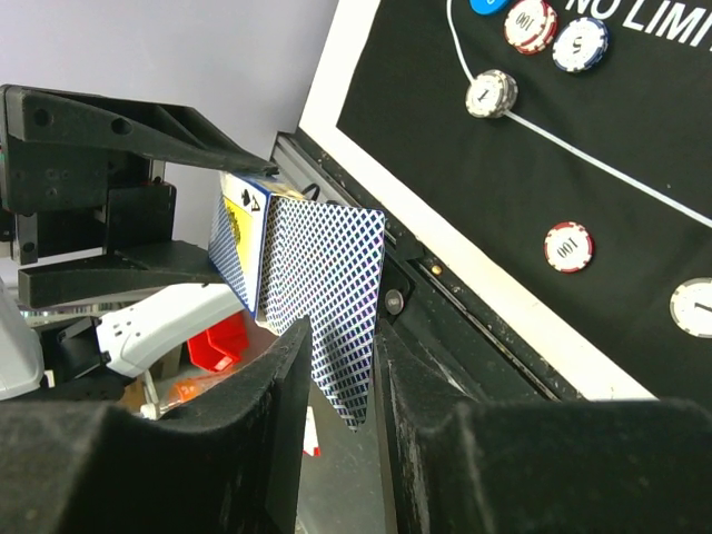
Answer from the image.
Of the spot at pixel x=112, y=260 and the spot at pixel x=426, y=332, the spot at pixel x=112, y=260 is higher.
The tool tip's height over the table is 29 centimeters.
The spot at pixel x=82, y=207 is 34 centimeters above the table.
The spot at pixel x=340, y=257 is 28 centimeters above the table.
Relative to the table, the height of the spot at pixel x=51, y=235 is 35 centimeters.
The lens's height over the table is 37 centimeters.
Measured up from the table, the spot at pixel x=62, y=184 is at 35 centimeters.
